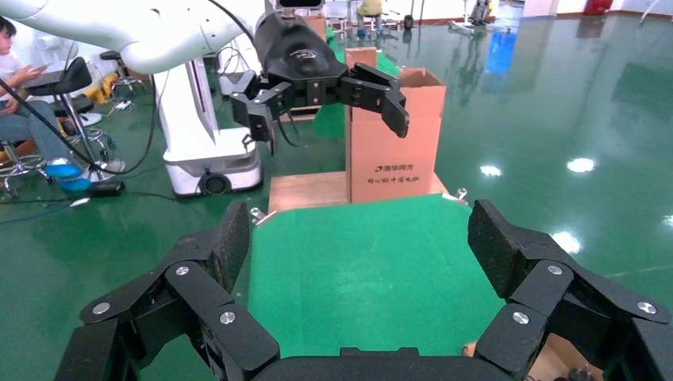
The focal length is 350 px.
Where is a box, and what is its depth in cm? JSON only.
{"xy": [389, 160], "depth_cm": 144.1}
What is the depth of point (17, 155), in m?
2.481
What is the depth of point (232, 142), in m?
2.030
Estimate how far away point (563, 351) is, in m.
0.584
